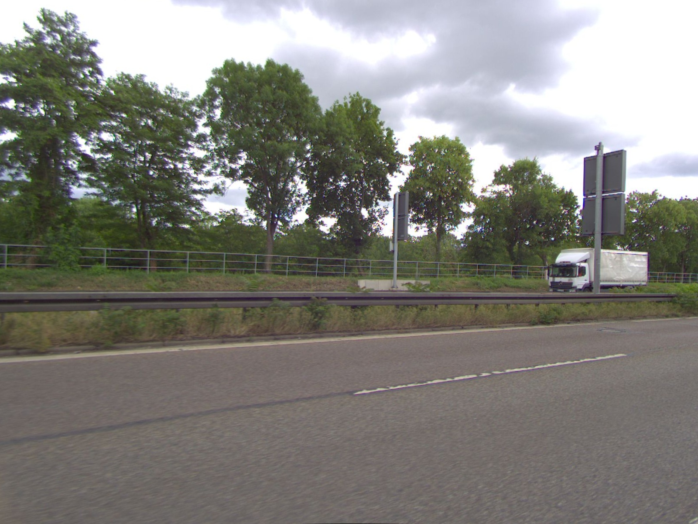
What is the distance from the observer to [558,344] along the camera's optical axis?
852cm

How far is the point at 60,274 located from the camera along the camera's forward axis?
20.8 meters

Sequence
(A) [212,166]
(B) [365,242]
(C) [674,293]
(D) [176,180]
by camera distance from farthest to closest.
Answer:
(B) [365,242] → (A) [212,166] → (D) [176,180] → (C) [674,293]

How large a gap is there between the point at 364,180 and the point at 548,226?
20517mm

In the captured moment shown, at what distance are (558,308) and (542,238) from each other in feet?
124

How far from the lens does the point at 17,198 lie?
22.9 metres

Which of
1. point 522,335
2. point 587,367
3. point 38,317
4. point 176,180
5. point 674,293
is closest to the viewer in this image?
point 587,367

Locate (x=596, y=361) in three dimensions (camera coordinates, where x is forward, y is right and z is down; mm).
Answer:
(7012, 4092, 1583)

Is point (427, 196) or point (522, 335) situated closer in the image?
point (522, 335)

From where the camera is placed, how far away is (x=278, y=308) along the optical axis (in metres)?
9.17

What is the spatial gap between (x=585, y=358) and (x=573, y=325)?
4.91 m

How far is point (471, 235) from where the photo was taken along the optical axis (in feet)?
137

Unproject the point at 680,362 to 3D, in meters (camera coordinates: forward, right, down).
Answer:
(7.17, 5.64, 1.64)

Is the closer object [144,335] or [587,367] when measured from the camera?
[587,367]

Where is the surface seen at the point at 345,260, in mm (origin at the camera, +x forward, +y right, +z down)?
(34991, -262, -89)

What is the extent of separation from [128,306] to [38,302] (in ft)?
4.30

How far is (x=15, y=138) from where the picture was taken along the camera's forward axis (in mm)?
23794

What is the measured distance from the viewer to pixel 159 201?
2711 cm

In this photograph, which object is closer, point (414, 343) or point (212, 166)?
point (414, 343)

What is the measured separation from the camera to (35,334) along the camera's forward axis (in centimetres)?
692

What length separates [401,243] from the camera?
146 ft

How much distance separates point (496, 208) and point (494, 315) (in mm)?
32284

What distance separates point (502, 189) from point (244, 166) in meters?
26.0
